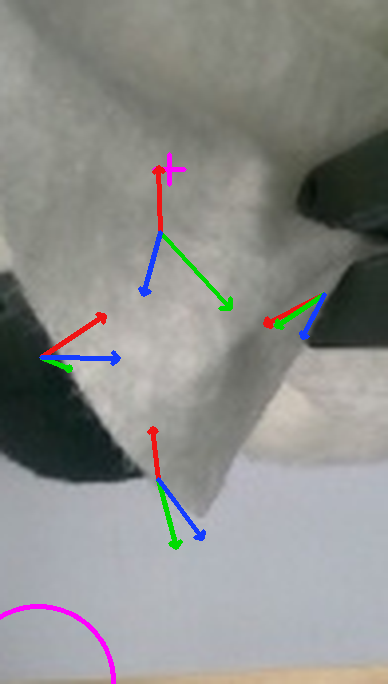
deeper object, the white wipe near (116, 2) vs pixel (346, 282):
The white wipe near (116, 2).
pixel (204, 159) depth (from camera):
9.8 cm.
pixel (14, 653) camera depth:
30.3 cm.
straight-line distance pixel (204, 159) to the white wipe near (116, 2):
3.2 cm.
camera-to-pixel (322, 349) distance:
11.1 cm.
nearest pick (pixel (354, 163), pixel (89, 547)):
Pixel (354, 163).
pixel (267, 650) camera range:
25.7 cm.
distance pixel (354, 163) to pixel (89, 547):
22.4 cm.
